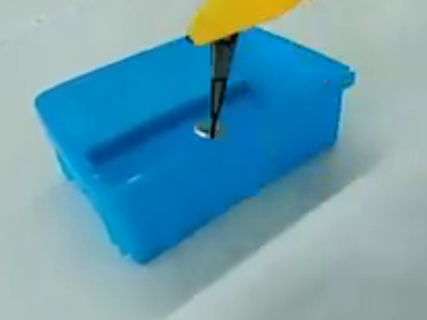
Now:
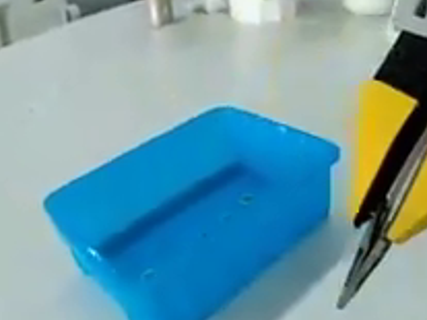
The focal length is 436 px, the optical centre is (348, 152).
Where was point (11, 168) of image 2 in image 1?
[12, 74]
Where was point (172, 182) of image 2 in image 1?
[173, 95]
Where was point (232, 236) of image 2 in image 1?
[227, 148]
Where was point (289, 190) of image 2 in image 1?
[295, 109]
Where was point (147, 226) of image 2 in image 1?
[141, 136]
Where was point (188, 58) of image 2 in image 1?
out of view
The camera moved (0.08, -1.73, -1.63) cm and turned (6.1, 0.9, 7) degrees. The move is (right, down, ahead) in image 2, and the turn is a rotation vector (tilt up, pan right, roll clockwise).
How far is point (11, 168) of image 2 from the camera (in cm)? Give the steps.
Same point in image 1: (12, 74)
Lens distortion: too large to triangulate
Depth by eye ≈ 35.8 cm
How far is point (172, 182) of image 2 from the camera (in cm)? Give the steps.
Same point in image 1: (173, 95)
Lens distortion: too large to triangulate
Depth by eye ≈ 31.2 cm
